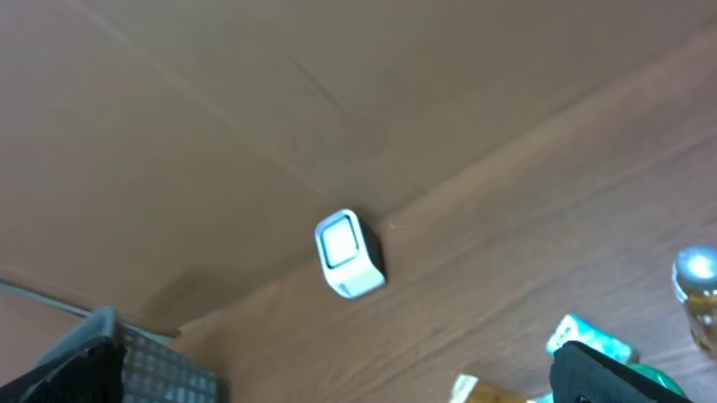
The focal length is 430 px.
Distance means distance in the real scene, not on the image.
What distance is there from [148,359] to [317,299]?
304 mm

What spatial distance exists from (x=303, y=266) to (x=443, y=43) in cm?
51.9

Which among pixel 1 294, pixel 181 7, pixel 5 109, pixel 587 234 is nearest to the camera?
pixel 181 7

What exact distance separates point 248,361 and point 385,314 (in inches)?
13.11

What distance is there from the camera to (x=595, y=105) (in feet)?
2.142

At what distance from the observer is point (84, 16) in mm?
518

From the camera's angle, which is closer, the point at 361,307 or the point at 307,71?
the point at 307,71

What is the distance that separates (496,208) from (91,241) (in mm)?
749

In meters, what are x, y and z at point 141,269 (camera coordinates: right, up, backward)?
(-0.456, -0.143, -0.891)

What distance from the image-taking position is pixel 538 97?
66.0 centimetres

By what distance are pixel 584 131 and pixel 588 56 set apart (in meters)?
0.105

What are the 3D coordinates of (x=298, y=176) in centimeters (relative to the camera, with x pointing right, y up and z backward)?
(-10.3, 4.3, -73.5)

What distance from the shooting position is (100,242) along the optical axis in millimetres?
819

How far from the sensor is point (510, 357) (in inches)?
21.37

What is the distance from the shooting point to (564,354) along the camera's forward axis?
9.2 centimetres

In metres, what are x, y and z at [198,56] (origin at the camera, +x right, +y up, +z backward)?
(-0.212, 0.193, -0.567)

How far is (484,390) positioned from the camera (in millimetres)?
480

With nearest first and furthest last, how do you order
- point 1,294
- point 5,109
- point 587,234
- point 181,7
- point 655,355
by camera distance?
point 655,355, point 181,7, point 587,234, point 5,109, point 1,294

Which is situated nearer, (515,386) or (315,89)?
(515,386)

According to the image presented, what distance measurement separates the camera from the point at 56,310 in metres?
0.991

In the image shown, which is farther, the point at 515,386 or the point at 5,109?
the point at 5,109

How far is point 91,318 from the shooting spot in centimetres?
74.0

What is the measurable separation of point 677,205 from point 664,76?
20.8 cm
